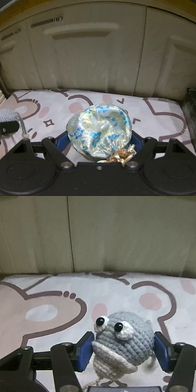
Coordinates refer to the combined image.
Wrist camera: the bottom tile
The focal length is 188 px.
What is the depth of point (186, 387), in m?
0.062
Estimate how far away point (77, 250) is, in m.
0.382
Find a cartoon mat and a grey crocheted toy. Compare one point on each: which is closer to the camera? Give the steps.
Cartoon mat: at (37, 310), depth: about 33.7 cm
Grey crocheted toy: at (123, 341), depth: about 12.7 cm
Depths: 12.7 < 33.7
Closer to the camera: grey crocheted toy
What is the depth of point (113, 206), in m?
0.316
